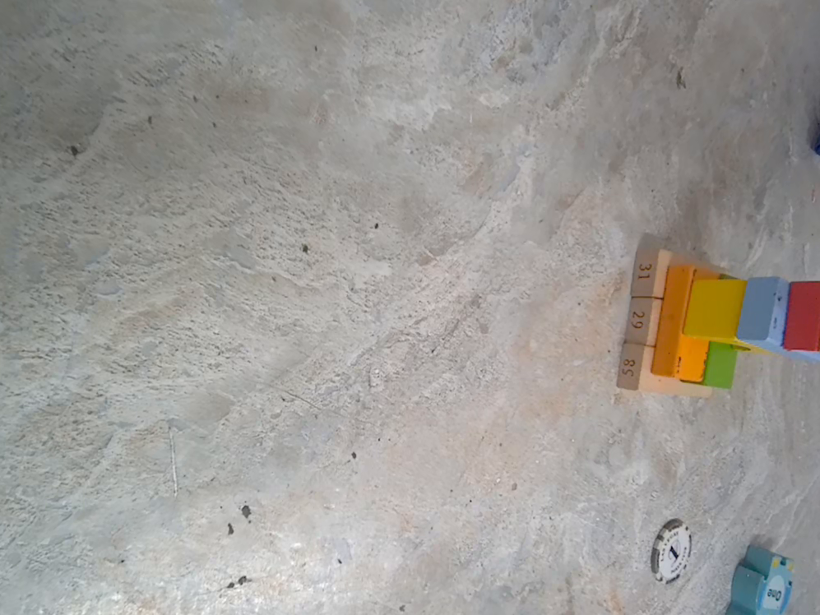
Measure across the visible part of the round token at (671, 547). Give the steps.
True span ≈ 4.1 cm
Opposite edges: (671, 520), (671, 582)
Apparent span = 582 - 520 = 62 px
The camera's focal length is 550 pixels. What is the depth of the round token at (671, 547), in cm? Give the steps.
Distance from the camera = focal length × true span / apparent span = 550 × 4.1 / 62 = 36.4 cm
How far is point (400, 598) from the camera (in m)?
0.261
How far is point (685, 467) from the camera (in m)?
0.369
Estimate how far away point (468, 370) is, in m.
0.265
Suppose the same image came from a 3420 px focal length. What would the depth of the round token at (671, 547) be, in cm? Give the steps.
Distance from the camera = focal length × true span / apparent span = 3420 × 4.1 / 62 = 226.2 cm
